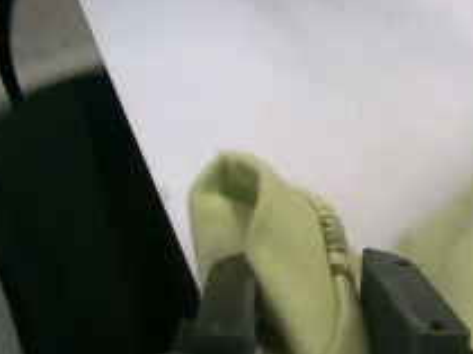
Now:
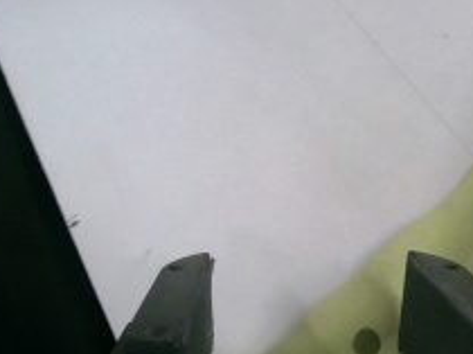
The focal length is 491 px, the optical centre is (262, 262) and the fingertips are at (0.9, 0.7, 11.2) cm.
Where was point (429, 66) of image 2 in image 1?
[450, 100]
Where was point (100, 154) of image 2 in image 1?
[189, 148]
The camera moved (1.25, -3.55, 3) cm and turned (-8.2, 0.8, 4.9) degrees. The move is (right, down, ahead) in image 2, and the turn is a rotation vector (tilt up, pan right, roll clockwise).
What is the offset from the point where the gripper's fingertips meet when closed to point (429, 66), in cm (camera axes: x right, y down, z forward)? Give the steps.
Match in image 1: (450, 100)
Lens distortion: small
With the camera's turn undone = (450, 100) rotated by (8.2, -0.8, -4.9) degrees = (435, 2)
Disparity in y = 2 - 66 = -64 px
Pixels from centre = 2 - 262 = -260 px
Depth = (focal length · move down - pixels from centre · move ahead) / disparity = (491 · (-3.55) - (-260) · 3) / (-64) = (-1743.05 - (-780)) / (-64) = -963.05 / (-64) = 15.0 cm
Right of the camera = (x - centre x) · depth / focal length = (429 - 262) · 15.0 / 491 = 5.1 cm
Down from the camera = (y - centre y) · depth / focal length = (66 - 262) · 15.0 / 491 = -6.0 cm
From the fingertips = (right, down, depth) - fingertips = (5.1, -6.0, 15.0) - (0.9, 0.7, 11.2) = (4.2, -6.7, 3.8) cm
Between the fingers? no
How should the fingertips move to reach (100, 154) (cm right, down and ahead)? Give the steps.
Match in image 1: (189, 148)
Lens distortion: small
With the camera's turn undone = (189, 148) rotated by (8.2, -0.8, -4.9) degrees = (166, 78)
Disparity in y = 78 - 154 = -76 px
Pixels from centre = 78 - 262 = -184 px
Depth = (focal length · move down - pixels from centre · move ahead) / disparity = (491 · (-3.55) - (-184) · 3) / (-76) = (-1743.05 - (-552)) / (-76) = -1191.05 / (-76) = 15.7 cm
Right of the camera = (x - centre x) · depth / focal length = (100 - 262) · 15.7 / 491 = -5.2 cm
Down from the camera = (y - centre y) · depth / focal length = (154 - 262) · 15.7 / 491 = -3.5 cm
From the fingertips = (right, down, depth) - fingertips = (-5.2, -3.5, 15.7) - (0.9, 0.7, 11.2) = (-6.1, -4.2, 4.5) cm
Between the fingers? no
